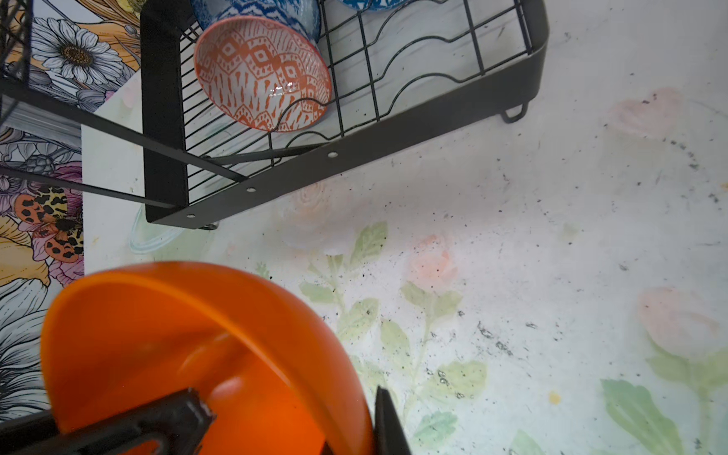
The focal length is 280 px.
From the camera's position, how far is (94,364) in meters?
0.092

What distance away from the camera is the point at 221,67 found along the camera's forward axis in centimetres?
27.4

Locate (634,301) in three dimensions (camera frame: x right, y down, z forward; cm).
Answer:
(18.2, 4.6, 18.4)

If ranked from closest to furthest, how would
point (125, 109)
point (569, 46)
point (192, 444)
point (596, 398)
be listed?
point (192, 444), point (596, 398), point (569, 46), point (125, 109)

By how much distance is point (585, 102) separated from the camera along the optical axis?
21.2 centimetres

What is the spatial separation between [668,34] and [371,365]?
1.057 ft

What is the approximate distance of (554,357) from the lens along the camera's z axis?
0.198m

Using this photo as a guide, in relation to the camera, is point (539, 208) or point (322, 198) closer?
point (539, 208)

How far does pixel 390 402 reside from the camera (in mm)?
78

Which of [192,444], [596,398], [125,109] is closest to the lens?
[192,444]

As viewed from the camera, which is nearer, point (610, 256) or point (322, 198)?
point (610, 256)

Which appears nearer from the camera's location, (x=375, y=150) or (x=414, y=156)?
(x=375, y=150)

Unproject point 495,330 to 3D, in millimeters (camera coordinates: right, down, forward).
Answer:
(105, 78, 217)

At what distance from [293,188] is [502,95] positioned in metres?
0.195

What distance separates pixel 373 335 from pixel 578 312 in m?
0.165

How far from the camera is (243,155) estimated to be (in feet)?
0.749

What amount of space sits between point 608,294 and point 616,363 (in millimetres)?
43

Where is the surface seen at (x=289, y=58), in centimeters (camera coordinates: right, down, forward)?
(-7.5, -15.9, 29.2)

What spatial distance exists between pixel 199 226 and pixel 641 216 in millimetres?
429

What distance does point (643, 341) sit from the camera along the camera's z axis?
179 millimetres

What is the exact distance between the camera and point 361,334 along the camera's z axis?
0.874ft

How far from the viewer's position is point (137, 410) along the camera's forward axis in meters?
0.086

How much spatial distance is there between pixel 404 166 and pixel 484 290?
126 mm
